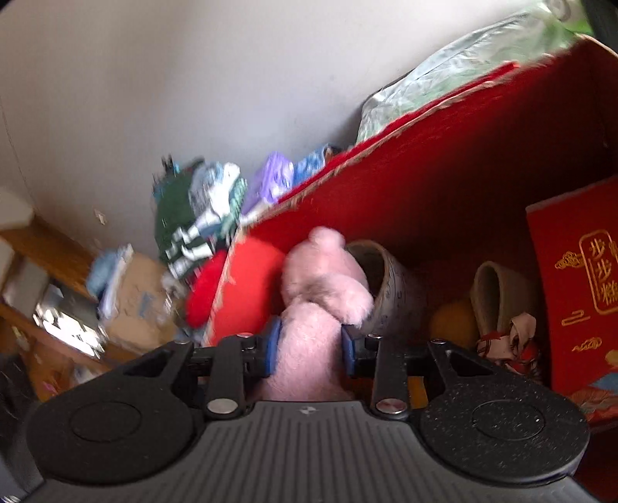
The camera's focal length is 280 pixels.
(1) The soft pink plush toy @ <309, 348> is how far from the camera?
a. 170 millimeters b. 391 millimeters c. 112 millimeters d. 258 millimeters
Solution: c
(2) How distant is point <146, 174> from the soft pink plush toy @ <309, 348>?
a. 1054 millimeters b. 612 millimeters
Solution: a
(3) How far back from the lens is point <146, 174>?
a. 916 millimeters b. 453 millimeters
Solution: a
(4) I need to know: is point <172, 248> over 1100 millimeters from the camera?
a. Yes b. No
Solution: b
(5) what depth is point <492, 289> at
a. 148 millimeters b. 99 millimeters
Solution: a
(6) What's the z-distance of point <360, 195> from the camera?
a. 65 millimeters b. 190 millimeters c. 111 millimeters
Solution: b
